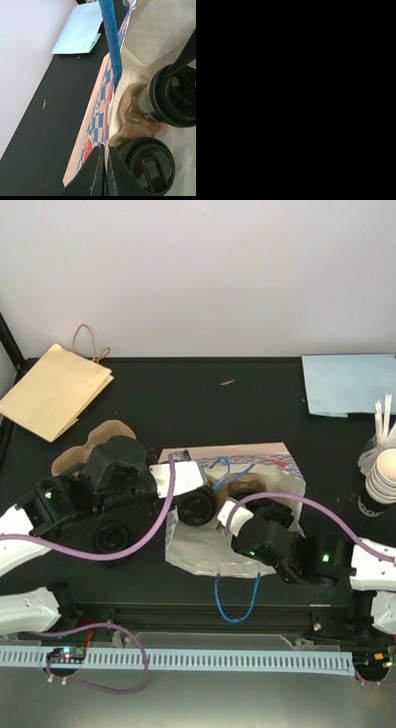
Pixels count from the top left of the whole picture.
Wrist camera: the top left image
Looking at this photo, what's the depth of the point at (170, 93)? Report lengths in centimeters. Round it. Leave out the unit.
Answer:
19
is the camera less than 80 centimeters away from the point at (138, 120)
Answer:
Yes.
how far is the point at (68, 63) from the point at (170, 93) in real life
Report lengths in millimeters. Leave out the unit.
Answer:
500
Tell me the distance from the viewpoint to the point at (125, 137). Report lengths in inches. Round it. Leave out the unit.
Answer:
12
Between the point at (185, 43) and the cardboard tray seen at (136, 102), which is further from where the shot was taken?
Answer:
cardboard tray seen at (136, 102)
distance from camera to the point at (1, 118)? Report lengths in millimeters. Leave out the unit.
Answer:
597
